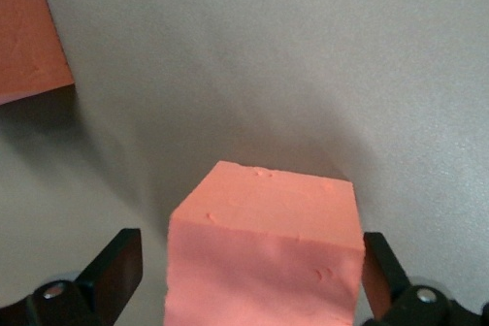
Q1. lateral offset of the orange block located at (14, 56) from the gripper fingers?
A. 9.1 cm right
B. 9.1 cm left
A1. B

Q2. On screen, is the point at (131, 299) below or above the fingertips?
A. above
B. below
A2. B

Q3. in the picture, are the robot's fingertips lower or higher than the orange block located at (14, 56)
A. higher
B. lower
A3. B

